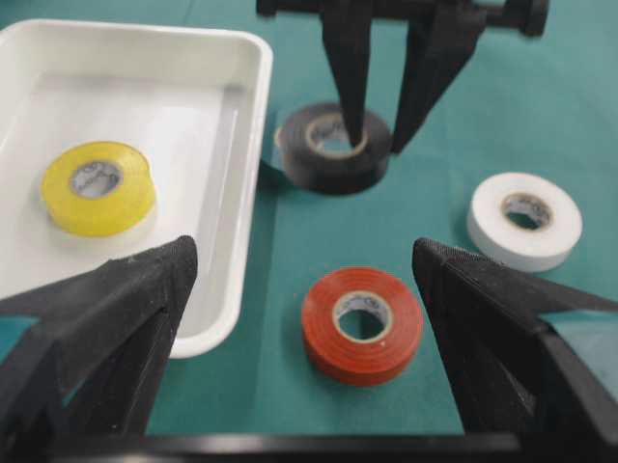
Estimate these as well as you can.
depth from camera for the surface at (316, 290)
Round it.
38 centimeters
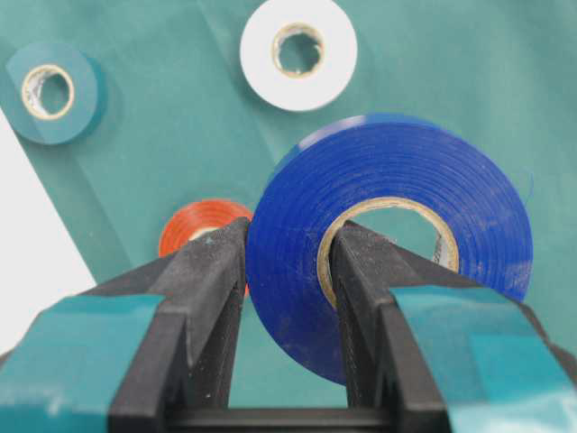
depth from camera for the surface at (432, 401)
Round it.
7 centimeters
